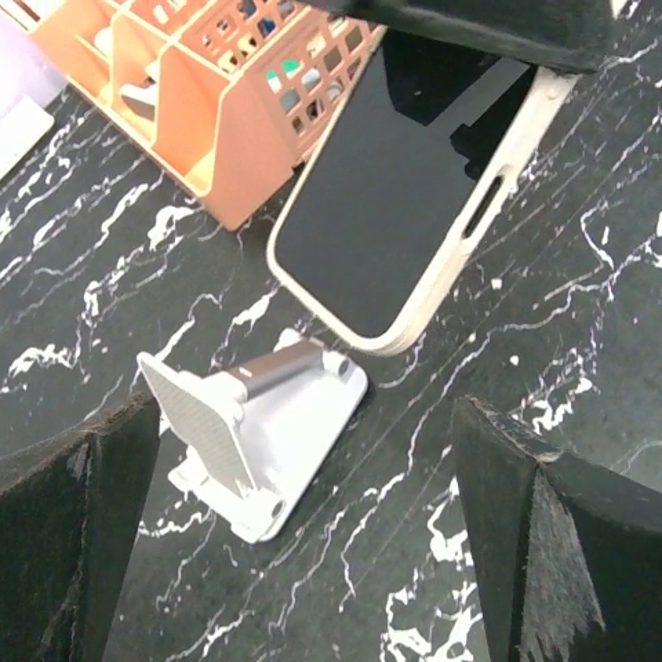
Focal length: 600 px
What distance along the pointing axis separates the jaws from the phone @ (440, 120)? -> ~3 in
Work out how far the gripper fingertips are from the white folding stand @ (277, 430). -> ~8 in
From the wrist camera, does the phone show up left or right of the gripper? -> right
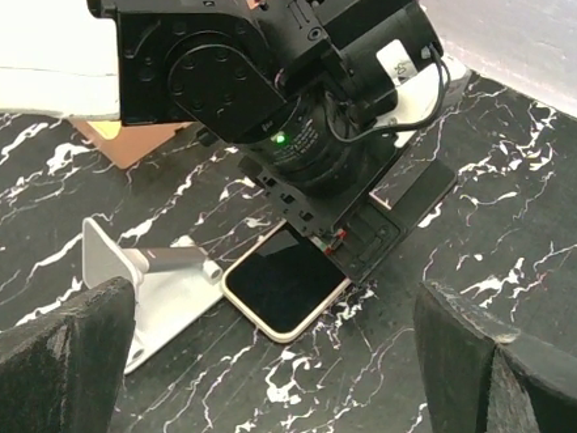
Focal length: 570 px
What distance along the pointing axis separates the jaws from the phone? -> ~7 in
Work out how far the gripper fingertips are from the white folding stand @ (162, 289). -> ~13 in
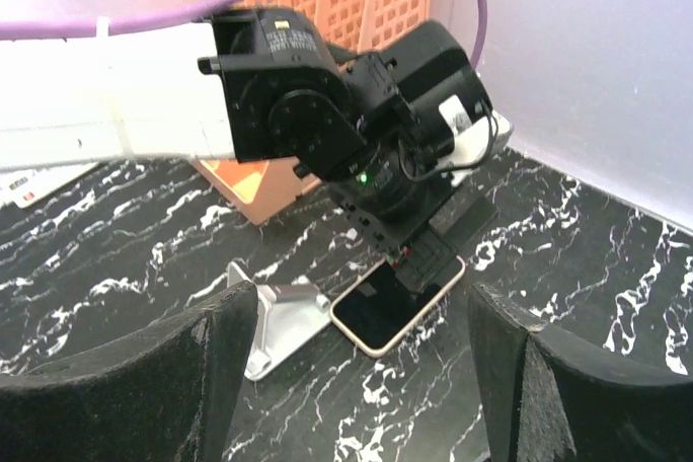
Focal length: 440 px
What distance along the pointing axis separates the jaws from the silver stand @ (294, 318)? -> ~6 in
Work out how far the gripper fingertips are from the phone @ (377, 310). -> ~12 in
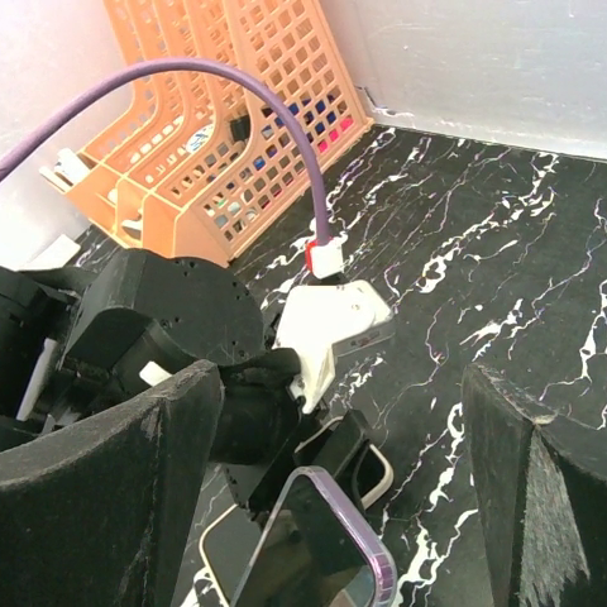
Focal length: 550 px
Work out how far the gripper fingertips are from the phone @ (323, 565). -> ~5 in
